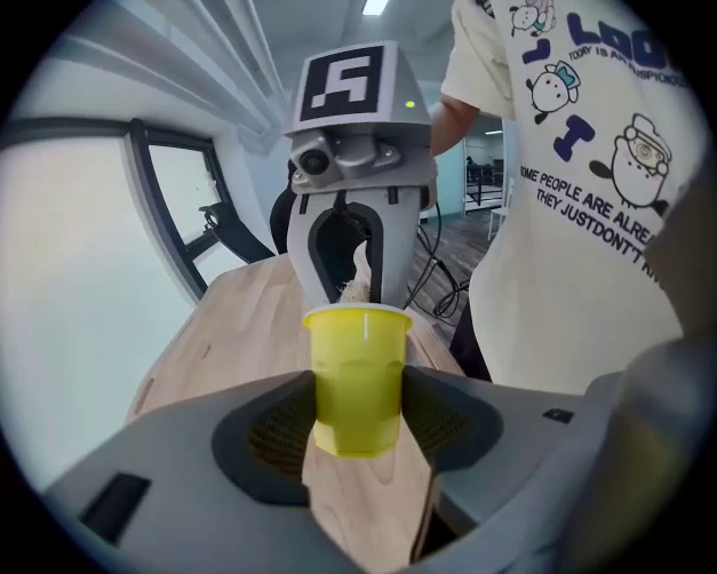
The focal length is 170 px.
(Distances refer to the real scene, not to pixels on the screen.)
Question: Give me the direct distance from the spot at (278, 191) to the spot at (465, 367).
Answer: approx. 107.0 in

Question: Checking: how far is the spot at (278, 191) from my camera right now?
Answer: approx. 83.0 in

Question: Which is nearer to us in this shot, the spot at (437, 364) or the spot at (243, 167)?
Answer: the spot at (437, 364)

